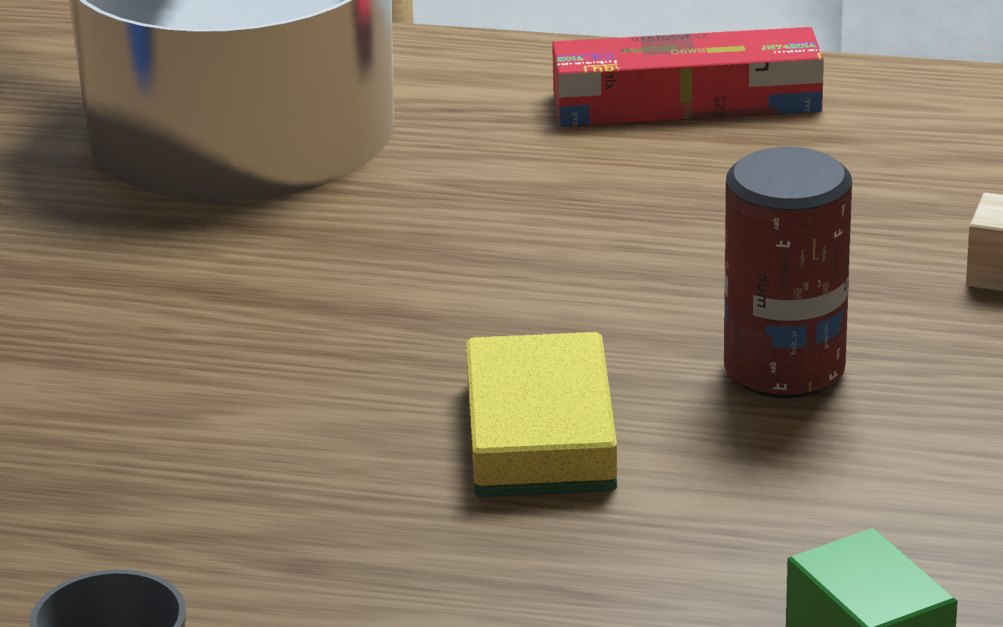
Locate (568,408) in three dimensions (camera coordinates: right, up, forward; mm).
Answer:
(35, -49, 1556)

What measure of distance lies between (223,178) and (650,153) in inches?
10.45

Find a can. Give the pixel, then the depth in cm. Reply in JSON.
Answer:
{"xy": [787, 271], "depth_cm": 156.9}

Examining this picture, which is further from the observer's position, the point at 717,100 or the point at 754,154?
the point at 717,100

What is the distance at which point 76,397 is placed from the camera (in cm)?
163.4

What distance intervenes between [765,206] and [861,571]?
0.249 m

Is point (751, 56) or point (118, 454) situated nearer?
point (118, 454)

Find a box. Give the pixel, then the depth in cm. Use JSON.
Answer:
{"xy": [687, 76], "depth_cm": 188.4}

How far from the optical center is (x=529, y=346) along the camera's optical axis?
5.285ft

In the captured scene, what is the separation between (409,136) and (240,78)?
0.149 m

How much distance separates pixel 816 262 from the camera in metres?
1.569

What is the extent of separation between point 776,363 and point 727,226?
7.8cm

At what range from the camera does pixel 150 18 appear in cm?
194.7

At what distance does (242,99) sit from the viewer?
5.865 ft

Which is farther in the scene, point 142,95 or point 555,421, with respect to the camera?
point 142,95

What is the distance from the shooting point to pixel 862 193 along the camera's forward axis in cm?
181.0

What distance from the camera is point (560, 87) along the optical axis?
6.172 feet

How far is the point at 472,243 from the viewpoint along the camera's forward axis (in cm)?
177.0

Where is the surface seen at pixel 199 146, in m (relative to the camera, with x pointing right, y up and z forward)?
(-0.182, 0.100, 1.805)
